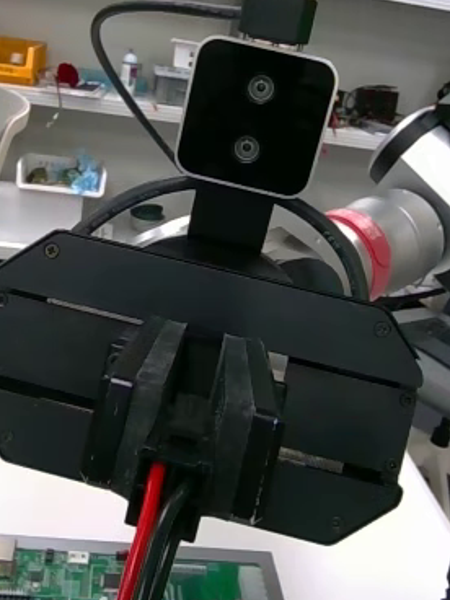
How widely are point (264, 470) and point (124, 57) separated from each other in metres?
2.73

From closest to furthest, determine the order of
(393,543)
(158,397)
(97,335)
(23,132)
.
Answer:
(158,397) < (97,335) < (393,543) < (23,132)

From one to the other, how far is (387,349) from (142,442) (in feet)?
0.28

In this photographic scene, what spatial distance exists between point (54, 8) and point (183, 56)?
1.958 ft

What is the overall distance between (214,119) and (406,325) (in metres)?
1.68

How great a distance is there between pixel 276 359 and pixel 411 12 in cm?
306.7

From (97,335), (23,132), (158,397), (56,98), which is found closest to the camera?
(158,397)

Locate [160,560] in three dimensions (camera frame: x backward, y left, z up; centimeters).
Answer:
(-9.8, 1.0, -3.9)

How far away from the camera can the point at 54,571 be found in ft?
1.19

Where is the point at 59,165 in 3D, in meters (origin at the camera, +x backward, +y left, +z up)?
(-2.619, 0.695, 0.566)

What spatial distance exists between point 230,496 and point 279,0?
141 millimetres

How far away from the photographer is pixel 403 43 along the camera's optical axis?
288.2 centimetres

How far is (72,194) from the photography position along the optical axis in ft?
8.21

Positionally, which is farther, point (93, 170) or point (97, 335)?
point (93, 170)

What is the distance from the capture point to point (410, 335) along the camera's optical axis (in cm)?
172.9

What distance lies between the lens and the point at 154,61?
264.4 cm

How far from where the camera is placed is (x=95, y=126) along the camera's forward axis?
2729 mm

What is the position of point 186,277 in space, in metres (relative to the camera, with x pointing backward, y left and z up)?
(-0.170, 0.010, 0.006)

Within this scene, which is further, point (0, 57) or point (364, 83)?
point (364, 83)

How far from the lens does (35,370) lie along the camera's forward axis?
0.17m

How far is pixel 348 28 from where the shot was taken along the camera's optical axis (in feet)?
9.23

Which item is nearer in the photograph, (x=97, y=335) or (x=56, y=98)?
(x=97, y=335)

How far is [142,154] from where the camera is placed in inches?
110.87
